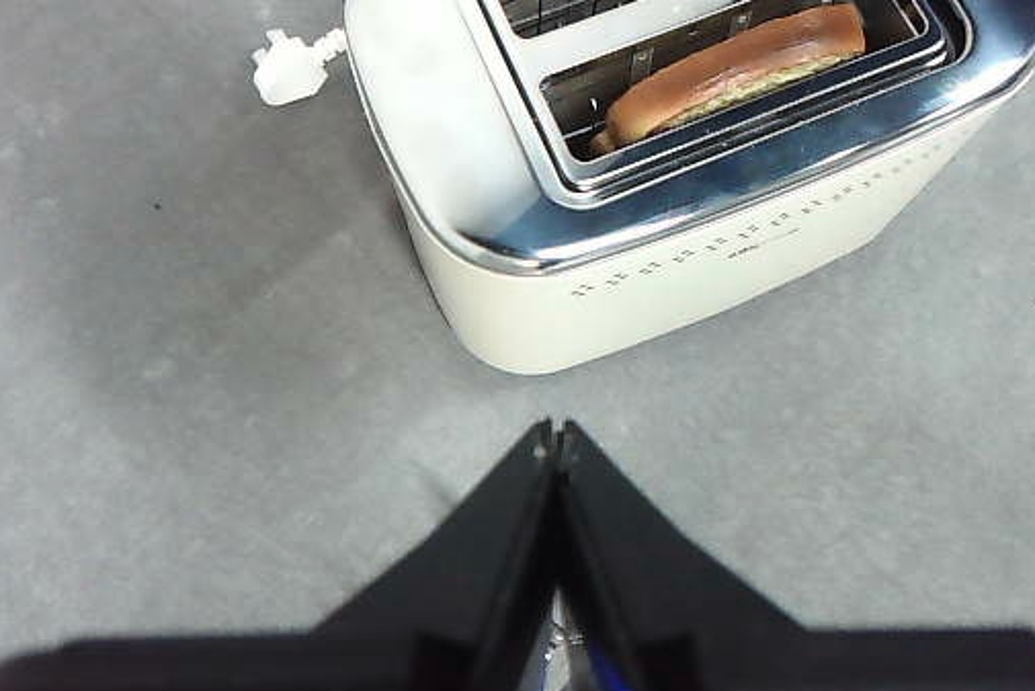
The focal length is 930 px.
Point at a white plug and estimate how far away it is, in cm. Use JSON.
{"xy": [290, 72], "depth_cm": 51.8}
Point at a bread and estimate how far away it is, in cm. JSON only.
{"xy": [788, 48], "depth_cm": 32.7}
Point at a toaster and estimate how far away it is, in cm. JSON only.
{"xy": [490, 109], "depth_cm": 31.9}
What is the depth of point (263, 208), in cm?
50.8
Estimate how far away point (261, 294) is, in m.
0.492
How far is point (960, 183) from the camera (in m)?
0.520
